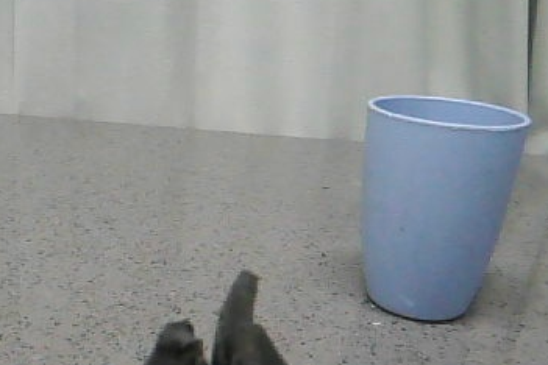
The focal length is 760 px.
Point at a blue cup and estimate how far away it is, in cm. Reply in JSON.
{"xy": [442, 206], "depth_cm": 36.4}
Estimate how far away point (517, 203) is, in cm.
62.0
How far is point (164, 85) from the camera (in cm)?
78.1
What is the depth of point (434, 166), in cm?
35.7
